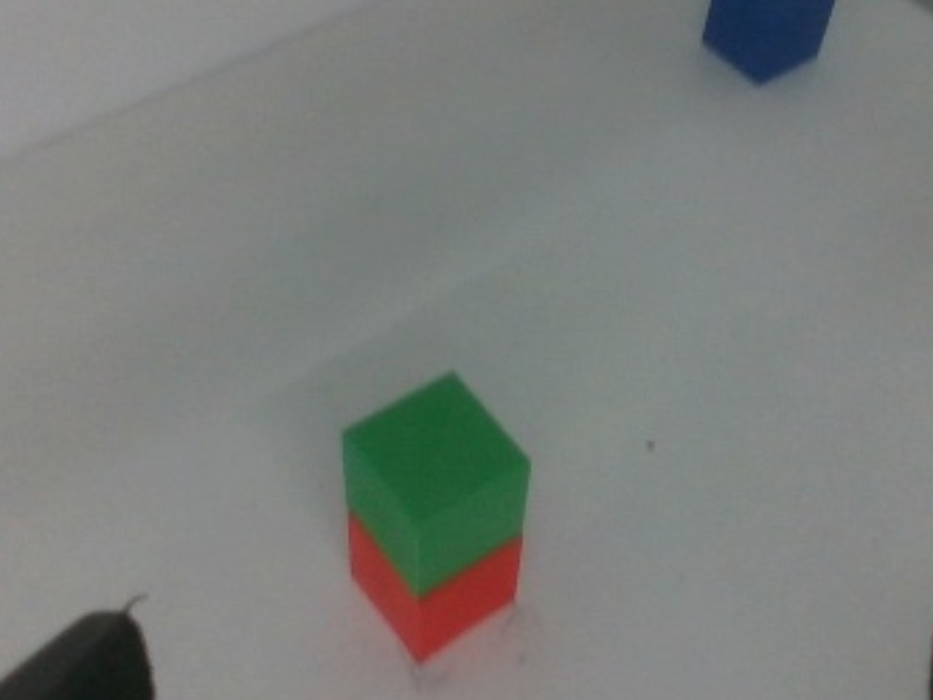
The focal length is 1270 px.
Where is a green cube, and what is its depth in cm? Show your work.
Position in the image: (434, 465)
Endpoints: (388, 406), (484, 555)
Size in pixels = sqrt((484 - 388)^2 + (555 - 406)^2) = 177 px
Actual size ≈ 6.8 cm
Distance from the camera = focal length * actual size / size in pixels = 1270 * 6.8 / 177 = 48.8 cm
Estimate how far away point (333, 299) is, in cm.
65.0
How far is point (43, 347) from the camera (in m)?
0.624
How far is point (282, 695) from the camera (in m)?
0.510
